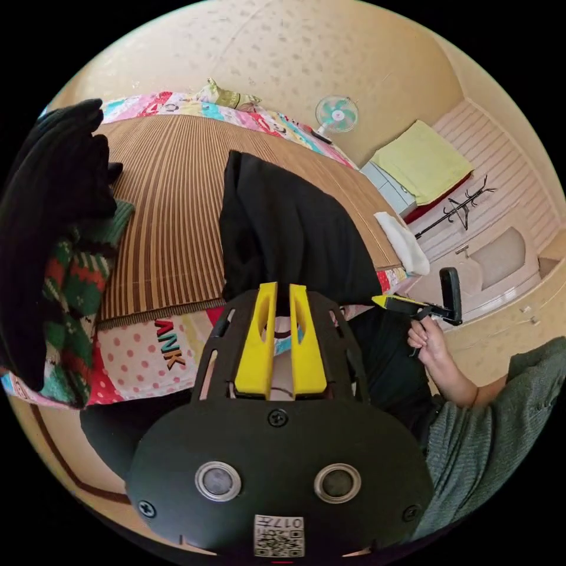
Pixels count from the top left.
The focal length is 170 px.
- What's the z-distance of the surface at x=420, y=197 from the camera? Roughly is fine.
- That's 62 inches.
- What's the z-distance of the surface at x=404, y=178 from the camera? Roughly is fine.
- That's 65 inches.
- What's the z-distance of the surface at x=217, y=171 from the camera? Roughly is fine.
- That's 14 inches.
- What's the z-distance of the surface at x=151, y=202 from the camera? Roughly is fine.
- That's 9 inches.
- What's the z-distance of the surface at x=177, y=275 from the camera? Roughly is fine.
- That's 9 inches.
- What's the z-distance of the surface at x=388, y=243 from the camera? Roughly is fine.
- That's 29 inches.
